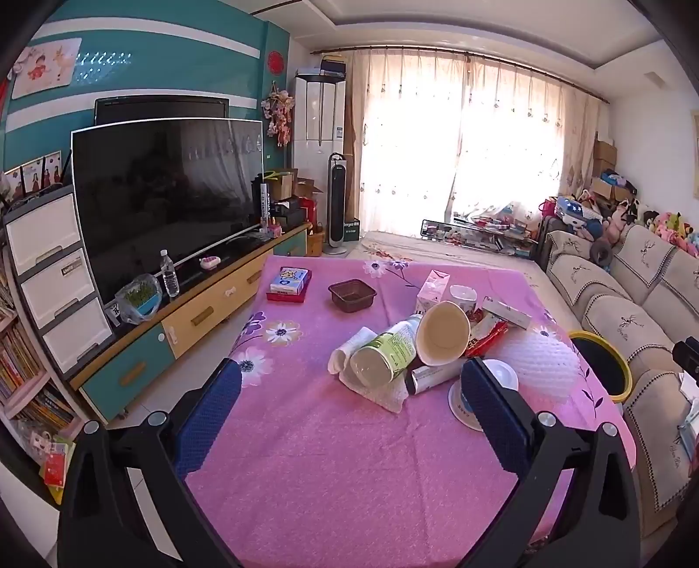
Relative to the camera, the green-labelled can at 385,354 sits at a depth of 11.0 inches.
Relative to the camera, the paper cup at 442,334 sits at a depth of 12.2 inches.
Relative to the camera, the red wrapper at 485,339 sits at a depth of 11.9 inches.
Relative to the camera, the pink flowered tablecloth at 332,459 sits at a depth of 9.1 inches.
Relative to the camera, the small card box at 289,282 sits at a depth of 19.2 inches.
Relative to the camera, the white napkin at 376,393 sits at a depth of 11.8 inches.
